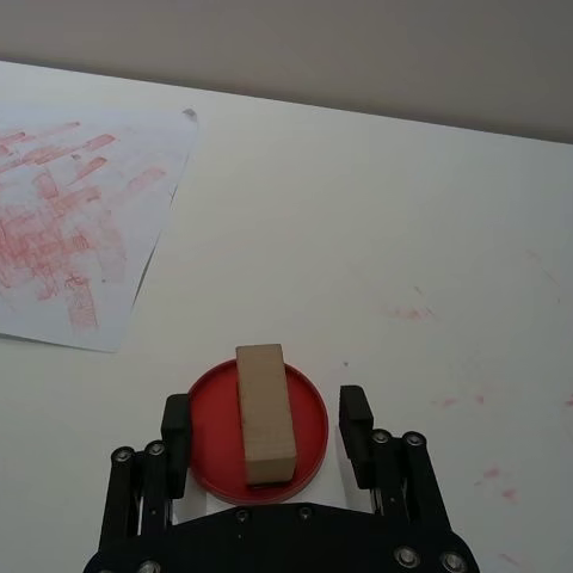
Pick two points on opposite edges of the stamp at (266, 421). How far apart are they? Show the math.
Physical span ≈ 5.0 cm
Endpoints: (259, 345), (273, 484)
Apparent span = √((273 - 259)² + (484 - 345)²) = 140 px
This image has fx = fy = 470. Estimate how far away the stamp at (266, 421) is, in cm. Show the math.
Depth = focal length × physical span / apparent span = 470 × 5.0 / 140 = 16.8 cm
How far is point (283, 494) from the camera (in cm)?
17.7
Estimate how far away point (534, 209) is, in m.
0.298
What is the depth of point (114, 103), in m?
0.368
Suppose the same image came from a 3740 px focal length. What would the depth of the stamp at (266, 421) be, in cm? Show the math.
Depth = focal length × physical span / apparent span = 3740 × 5.0 / 140 = 133.6 cm
